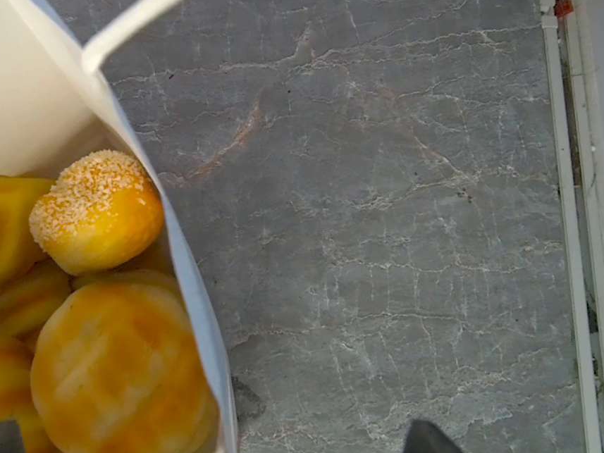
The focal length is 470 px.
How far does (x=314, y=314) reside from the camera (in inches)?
13.57

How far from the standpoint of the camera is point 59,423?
18.7cm

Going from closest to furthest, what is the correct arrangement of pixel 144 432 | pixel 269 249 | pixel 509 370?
pixel 144 432 → pixel 269 249 → pixel 509 370

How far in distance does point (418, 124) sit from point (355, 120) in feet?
0.15

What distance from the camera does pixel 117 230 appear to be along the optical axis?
19.3 cm

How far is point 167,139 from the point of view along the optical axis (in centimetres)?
33.6

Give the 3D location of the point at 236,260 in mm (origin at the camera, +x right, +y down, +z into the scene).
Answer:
(-49, 22, 338)

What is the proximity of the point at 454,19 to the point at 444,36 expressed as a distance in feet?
0.05

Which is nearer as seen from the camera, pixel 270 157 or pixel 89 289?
pixel 89 289

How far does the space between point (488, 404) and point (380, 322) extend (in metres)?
0.09

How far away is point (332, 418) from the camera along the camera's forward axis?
0.34 meters

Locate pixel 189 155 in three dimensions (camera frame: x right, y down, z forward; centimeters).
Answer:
(-8.4, -5.0, 33.8)

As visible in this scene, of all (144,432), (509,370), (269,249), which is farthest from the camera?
(509,370)

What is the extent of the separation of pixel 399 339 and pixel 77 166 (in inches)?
9.69

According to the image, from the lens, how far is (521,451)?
0.36m

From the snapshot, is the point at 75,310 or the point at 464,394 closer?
the point at 75,310

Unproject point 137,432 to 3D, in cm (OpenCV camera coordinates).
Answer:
(-6.8, 7.8, 19.1)

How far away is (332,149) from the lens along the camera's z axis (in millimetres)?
357

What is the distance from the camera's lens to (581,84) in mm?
407

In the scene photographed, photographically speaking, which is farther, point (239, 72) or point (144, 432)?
point (239, 72)

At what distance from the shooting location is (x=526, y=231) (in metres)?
0.38

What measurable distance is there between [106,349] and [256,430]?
17.0 centimetres

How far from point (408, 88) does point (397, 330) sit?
0.543ft
